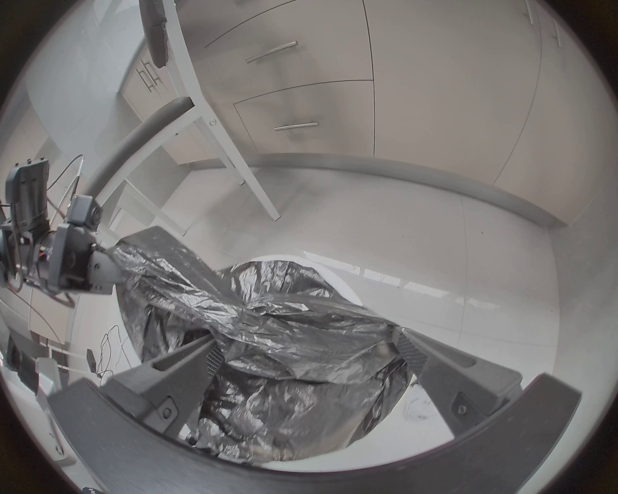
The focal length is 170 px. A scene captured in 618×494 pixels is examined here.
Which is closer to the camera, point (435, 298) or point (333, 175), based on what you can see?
point (435, 298)

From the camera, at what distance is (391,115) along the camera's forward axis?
12.19 inches

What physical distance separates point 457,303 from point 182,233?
3.388ft

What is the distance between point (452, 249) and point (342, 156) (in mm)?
454

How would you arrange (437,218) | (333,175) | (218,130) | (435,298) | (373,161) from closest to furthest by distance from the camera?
(218,130) → (435,298) → (437,218) → (373,161) → (333,175)

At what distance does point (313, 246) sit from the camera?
0.476 meters

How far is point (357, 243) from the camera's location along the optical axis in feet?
1.472

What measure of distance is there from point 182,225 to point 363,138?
872 millimetres

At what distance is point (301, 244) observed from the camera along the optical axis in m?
0.489

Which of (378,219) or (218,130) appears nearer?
(218,130)

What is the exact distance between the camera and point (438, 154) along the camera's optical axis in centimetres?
33.0

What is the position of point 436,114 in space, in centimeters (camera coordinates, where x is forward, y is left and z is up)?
(25.2, -28.8, 29.8)

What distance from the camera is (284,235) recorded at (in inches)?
20.47

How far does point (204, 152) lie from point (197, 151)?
0.229 ft

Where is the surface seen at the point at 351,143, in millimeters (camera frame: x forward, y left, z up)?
(431, -124, 302)

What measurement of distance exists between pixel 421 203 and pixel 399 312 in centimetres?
34.2

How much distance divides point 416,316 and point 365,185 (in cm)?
43.5

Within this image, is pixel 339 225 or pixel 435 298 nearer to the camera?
pixel 435 298

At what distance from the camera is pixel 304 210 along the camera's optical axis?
1.798 ft

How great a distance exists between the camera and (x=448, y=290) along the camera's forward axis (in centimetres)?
33.1

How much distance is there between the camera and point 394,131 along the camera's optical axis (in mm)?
342

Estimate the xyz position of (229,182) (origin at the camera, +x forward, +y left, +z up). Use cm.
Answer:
(75.8, 40.0, 32.5)

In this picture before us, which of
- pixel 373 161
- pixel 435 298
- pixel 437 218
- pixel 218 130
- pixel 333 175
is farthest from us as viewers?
pixel 333 175
